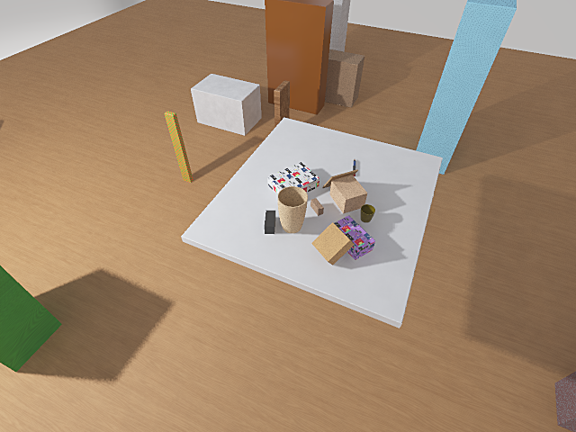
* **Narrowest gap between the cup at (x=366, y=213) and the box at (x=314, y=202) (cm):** 12.1 centimeters
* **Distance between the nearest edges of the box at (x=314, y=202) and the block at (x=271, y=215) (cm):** 13.3 centimeters
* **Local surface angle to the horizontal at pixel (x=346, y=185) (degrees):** 0 deg
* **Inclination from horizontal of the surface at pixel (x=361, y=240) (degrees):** 0 deg
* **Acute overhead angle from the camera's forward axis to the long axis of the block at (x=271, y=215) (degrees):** 2 deg
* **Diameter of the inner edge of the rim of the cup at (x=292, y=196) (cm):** 8.7 centimeters
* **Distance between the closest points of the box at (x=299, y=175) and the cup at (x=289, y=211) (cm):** 7.0 centimeters
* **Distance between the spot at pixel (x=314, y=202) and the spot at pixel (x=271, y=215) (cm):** 15.9 centimeters
